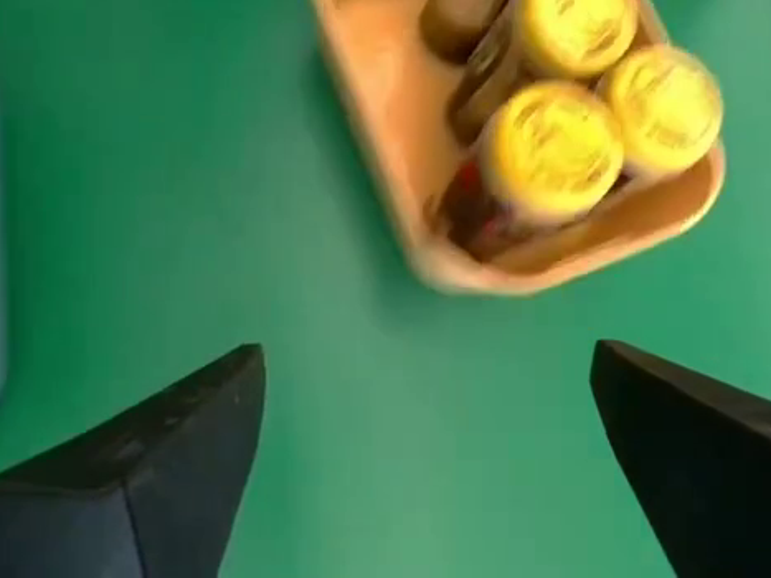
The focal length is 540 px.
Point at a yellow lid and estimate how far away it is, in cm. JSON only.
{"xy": [661, 88], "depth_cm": 20.5}
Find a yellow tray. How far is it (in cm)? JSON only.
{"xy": [397, 83], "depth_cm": 30.8}
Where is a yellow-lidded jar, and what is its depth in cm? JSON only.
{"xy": [562, 33], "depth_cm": 21.1}
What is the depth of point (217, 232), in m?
0.276
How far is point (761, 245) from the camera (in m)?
0.338
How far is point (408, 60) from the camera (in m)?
0.312
